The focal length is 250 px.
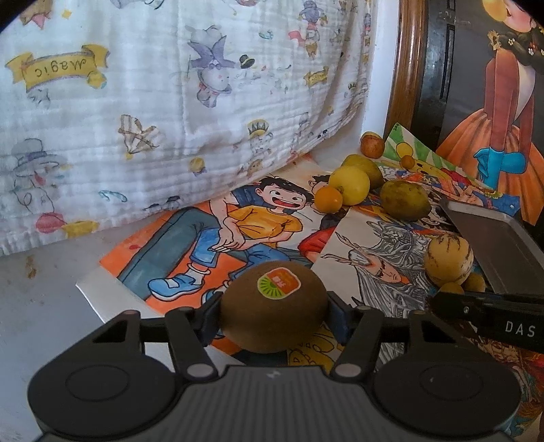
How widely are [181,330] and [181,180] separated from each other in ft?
0.51

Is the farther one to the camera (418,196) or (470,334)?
(418,196)

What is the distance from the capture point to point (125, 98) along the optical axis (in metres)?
0.13

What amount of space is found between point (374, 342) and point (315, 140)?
382 millimetres

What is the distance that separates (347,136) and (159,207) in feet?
1.77

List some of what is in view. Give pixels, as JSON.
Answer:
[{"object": "pale tabletop", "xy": [37, 306]}]

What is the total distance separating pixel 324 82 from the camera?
322mm

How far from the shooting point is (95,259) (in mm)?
176

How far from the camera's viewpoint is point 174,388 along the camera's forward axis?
0.05 m

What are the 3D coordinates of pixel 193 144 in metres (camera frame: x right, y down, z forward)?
(-0.068, -0.077, 0.195)

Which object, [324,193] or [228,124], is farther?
[324,193]

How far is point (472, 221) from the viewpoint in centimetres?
34.6

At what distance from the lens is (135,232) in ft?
0.69

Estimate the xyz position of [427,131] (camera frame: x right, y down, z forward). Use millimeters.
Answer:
(567, -390, 748)

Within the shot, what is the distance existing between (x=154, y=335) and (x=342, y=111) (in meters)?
0.47

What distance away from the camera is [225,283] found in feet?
0.62

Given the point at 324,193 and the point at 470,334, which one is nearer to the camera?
the point at 470,334

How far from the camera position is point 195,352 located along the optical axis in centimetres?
6.8
